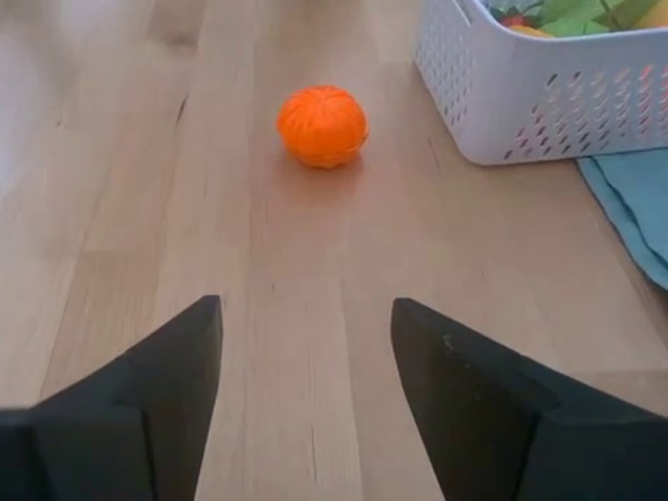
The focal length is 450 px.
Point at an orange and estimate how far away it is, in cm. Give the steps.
Location: (320, 124)
Endpoints: (292, 95), (354, 157)
Size in pixels = √((354 − 292)² + (157 − 95)²) = 88 px
Physical size ≈ 5.2 cm
Depth = focal length × physical size ÷ size in pixels = 450 × 5.2 ÷ 88 = 26.6 cm
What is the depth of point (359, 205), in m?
0.260
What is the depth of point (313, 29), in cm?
37.4
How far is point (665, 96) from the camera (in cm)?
22.8
